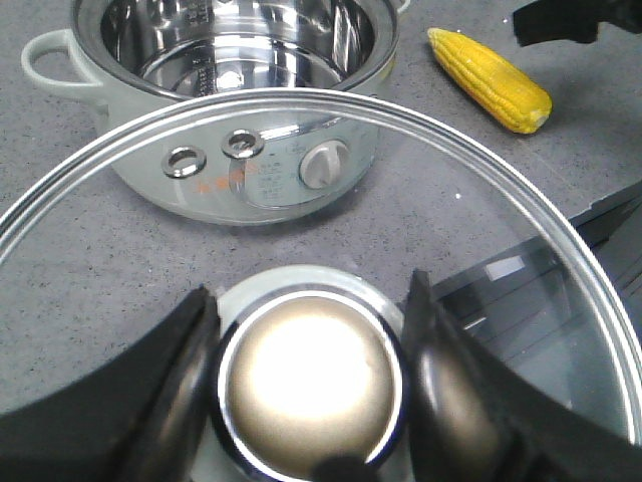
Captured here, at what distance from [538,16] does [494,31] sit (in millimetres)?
247

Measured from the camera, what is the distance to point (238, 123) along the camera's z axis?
20.1 centimetres

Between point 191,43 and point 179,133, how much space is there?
311mm

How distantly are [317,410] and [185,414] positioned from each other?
1.03 inches

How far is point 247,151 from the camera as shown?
0.31 meters

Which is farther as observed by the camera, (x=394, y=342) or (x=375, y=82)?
(x=375, y=82)

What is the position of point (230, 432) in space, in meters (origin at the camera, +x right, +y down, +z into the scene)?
(-0.018, 0.042, 0.098)

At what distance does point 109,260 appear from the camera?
14.86 inches

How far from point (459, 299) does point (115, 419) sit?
13.82 inches

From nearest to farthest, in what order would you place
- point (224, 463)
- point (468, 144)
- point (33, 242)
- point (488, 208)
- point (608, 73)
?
point (224, 463) → point (468, 144) → point (33, 242) → point (488, 208) → point (608, 73)

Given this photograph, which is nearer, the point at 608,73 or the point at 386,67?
the point at 386,67

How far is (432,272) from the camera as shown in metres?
0.40

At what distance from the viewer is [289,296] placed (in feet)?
0.37

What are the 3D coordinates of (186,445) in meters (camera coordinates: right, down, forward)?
(-0.025, 0.042, 0.092)

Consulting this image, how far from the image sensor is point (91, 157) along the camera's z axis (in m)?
0.17

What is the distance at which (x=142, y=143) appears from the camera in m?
0.18

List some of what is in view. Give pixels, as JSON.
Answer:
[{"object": "round glass lid", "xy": [331, 251]}]

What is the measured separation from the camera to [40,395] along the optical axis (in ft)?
1.02
